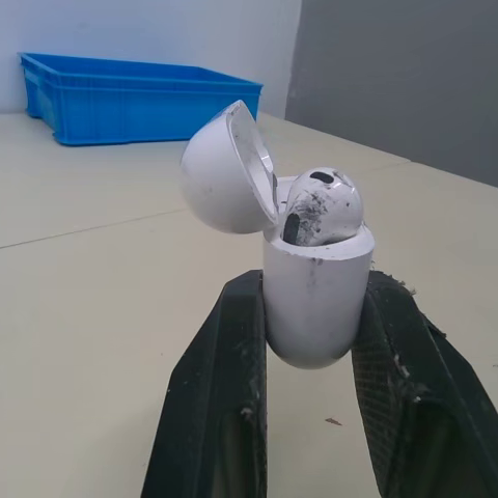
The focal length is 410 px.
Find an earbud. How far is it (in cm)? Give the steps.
Position in the image: (325, 204)
Edges: (286, 207), (362, 207)
Size in pixels = 362 - 286 = 76 px
Physical size ~ 1.4 cm
Depth = focal length * physical size / size in pixels = 410 * 1.4 / 76 = 7.6 cm
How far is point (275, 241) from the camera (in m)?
0.073
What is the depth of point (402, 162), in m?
0.694
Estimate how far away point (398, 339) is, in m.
0.065
